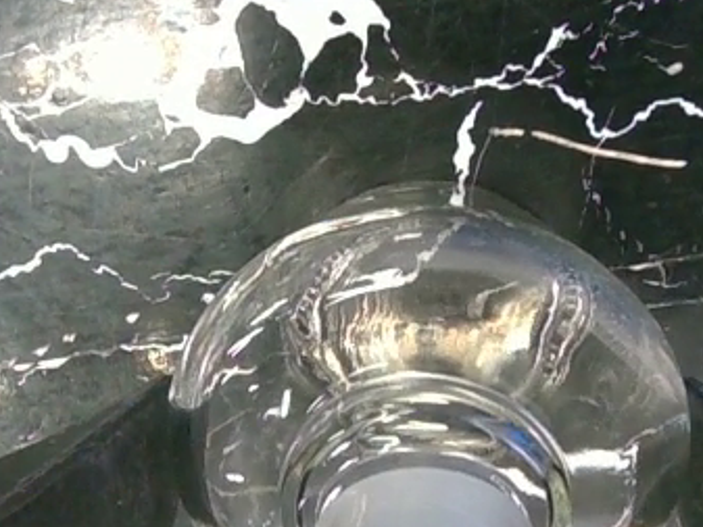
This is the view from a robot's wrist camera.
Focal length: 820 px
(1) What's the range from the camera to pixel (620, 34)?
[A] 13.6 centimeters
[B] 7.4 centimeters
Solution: A
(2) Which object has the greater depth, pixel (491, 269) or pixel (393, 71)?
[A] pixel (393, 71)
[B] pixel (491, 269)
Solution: A
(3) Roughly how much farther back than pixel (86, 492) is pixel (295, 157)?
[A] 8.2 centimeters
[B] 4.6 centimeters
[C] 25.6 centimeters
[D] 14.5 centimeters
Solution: B
